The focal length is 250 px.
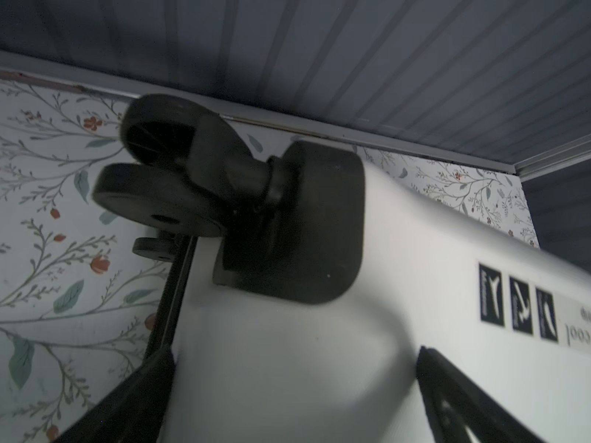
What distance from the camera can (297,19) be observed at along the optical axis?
0.863ft

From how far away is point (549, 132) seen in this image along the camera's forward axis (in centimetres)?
50.3

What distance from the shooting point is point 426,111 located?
419 millimetres

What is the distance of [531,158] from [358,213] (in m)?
0.764

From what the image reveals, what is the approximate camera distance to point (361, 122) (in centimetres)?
43.9

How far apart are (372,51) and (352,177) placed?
278 millimetres

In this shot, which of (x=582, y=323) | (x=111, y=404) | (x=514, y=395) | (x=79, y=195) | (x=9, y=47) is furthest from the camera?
(x=9, y=47)

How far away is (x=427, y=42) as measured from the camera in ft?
0.977

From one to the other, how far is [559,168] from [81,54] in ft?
3.068

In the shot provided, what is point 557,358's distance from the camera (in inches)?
5.46

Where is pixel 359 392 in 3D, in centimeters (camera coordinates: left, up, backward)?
(-2.5, -6.1, -9.5)

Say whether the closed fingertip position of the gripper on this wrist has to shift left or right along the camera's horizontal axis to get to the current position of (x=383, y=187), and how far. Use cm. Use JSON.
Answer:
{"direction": "right", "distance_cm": 4.1}

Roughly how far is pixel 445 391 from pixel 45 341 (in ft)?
1.015

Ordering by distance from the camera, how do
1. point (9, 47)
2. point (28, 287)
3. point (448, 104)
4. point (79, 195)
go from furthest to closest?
point (448, 104), point (9, 47), point (79, 195), point (28, 287)

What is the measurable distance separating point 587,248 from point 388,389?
2.496 ft

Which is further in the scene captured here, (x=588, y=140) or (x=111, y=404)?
(x=588, y=140)

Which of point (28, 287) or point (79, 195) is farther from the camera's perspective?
point (79, 195)

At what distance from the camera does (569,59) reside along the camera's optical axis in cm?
33.3

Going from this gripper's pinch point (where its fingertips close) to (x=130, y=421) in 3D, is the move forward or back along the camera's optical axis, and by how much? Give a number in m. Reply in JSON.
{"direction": "back", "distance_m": 0.023}

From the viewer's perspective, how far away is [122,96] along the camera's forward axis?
0.295 metres

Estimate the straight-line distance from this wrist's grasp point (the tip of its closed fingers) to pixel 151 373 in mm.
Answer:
48

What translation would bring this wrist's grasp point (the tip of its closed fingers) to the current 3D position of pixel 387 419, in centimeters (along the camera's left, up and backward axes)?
(-3.6, -1.9, 0.0)

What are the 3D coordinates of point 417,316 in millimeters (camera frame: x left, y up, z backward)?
(-52, -38, -106)

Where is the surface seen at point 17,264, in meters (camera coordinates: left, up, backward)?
(0.252, -0.036, -0.225)

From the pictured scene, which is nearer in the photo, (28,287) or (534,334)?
(534,334)

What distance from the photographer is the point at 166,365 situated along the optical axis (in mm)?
89

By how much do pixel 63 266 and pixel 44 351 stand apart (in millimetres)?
69
